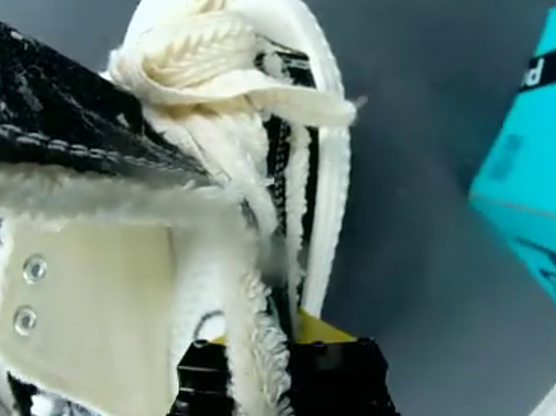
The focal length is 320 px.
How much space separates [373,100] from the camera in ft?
0.760

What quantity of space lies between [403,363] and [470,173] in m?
0.194

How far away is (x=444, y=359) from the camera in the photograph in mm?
280

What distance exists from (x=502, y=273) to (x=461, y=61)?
8.40 inches

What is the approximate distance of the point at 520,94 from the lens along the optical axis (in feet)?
0.757

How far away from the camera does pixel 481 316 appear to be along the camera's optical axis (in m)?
0.275

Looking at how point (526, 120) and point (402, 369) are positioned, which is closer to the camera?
point (526, 120)

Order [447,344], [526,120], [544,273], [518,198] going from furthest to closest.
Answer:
[447,344] → [544,273] → [526,120] → [518,198]

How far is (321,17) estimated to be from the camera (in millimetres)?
217

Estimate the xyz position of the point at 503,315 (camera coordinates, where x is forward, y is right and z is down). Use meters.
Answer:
(0.278, 0.249, 0.123)

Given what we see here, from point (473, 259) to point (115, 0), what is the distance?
1.298 feet

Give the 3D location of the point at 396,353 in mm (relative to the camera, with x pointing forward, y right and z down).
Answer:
(272, 113, 141)

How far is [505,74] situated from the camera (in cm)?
23.3

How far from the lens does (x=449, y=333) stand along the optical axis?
27.4 cm

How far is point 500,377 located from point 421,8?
43.5 cm

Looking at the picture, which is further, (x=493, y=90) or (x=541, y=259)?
(x=493, y=90)

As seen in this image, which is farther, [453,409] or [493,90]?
[453,409]

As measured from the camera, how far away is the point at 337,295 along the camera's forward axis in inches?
10.10

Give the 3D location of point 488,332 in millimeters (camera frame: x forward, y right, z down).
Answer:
(280, 231, 140)

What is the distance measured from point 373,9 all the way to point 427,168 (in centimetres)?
14.0

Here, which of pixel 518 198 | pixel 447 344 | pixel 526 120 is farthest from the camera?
pixel 447 344

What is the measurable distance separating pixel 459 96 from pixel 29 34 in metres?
0.398

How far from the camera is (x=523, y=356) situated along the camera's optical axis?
0.296 m
